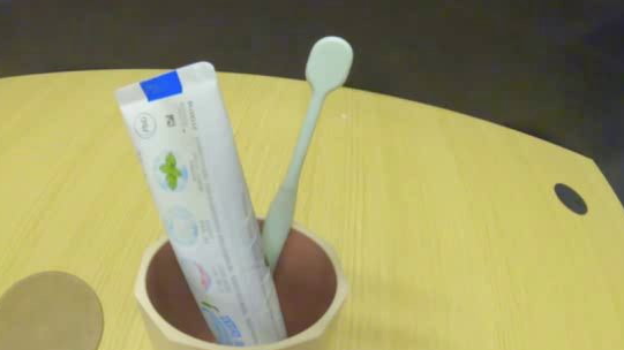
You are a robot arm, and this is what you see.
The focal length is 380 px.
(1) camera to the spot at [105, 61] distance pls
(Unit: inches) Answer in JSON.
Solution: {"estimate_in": 18.1}
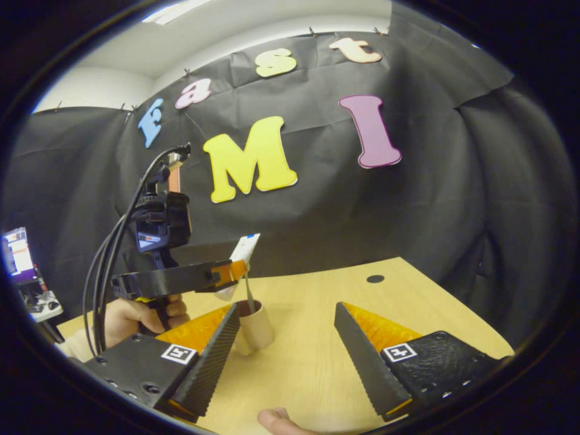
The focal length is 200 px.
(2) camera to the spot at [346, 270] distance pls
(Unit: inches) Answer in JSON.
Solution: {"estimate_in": 24.3}
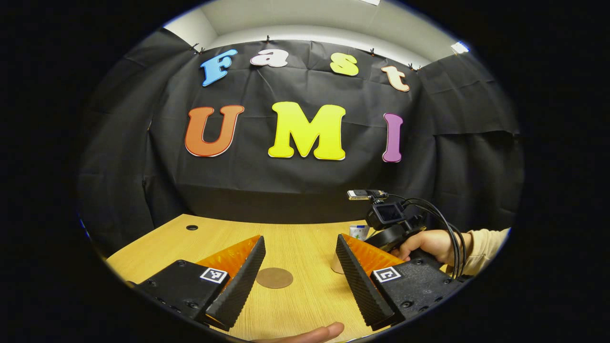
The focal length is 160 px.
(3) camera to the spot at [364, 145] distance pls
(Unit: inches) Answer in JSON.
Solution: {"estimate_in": 27.0}
